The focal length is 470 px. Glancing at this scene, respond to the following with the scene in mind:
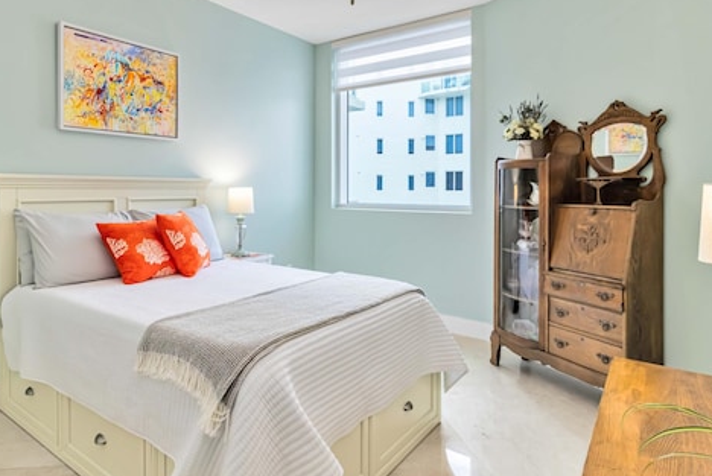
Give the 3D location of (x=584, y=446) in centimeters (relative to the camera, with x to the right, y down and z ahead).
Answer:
(106, 97, 238)

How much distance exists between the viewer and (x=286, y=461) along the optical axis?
4.47 feet

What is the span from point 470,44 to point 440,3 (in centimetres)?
41

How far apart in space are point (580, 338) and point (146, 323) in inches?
93.1

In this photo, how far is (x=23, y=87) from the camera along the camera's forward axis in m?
2.41

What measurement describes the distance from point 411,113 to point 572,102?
55.4 inches

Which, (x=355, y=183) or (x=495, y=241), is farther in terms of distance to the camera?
(x=355, y=183)

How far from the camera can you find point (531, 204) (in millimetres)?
3137

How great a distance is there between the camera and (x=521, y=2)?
11.3ft

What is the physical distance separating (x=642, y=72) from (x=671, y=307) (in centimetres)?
135

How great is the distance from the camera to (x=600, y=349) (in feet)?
9.00

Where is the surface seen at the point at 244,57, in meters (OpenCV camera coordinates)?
(-0.94, -1.52, 3.79)

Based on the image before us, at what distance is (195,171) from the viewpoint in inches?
136

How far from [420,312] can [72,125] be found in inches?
89.3

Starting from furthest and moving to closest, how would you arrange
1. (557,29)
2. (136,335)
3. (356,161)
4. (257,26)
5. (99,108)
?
1. (356,161)
2. (257,26)
3. (557,29)
4. (99,108)
5. (136,335)

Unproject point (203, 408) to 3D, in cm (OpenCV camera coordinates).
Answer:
(-46, 51, 138)

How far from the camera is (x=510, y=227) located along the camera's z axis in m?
3.31

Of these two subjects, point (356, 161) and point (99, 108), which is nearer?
point (99, 108)

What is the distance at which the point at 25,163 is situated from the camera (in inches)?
96.3

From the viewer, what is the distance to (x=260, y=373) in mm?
1390

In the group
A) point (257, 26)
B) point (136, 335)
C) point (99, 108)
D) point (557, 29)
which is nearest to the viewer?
point (136, 335)

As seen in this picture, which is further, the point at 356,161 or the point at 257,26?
the point at 356,161

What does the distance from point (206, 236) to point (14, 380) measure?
132 cm
